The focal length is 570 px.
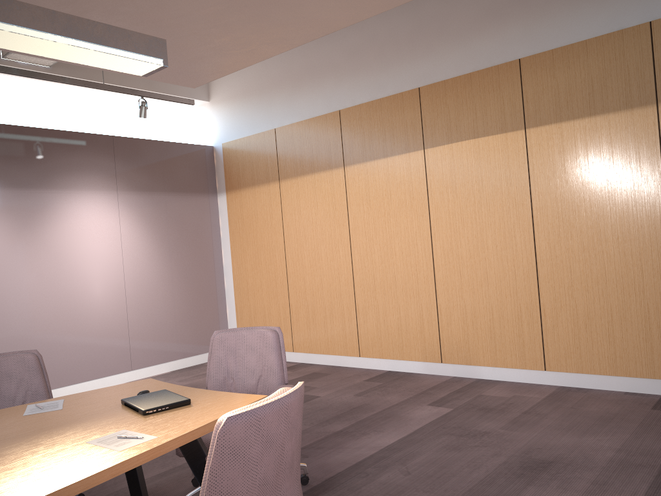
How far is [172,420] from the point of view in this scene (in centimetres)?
242

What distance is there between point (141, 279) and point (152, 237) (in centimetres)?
55

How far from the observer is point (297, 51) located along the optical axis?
7.12 m

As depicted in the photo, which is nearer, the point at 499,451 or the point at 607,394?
the point at 499,451

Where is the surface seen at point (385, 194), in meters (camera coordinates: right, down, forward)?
(0.61, -0.60, 6.37)

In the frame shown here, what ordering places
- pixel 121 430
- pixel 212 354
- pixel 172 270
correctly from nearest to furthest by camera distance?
pixel 121 430, pixel 212 354, pixel 172 270

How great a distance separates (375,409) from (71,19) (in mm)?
3759

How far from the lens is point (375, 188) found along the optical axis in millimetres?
6450

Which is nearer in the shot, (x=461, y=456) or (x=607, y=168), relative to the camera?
(x=461, y=456)

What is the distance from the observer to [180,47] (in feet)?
14.8

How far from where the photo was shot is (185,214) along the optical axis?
7.81m

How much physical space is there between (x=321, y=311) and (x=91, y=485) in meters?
5.26

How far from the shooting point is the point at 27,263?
245 inches

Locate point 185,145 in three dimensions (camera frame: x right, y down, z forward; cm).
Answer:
(-200, -141, 789)

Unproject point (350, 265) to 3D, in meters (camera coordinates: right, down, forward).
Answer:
(0.24, 0.21, 6.73)

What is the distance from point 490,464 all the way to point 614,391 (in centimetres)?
199

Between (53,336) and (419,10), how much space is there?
5.32 metres

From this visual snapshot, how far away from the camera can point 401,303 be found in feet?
20.7

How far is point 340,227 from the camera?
6807 millimetres

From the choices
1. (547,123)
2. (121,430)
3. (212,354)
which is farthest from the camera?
(547,123)

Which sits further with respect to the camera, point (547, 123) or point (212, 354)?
point (547, 123)

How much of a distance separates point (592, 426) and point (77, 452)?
3.49 meters

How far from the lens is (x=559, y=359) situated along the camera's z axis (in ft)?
17.1
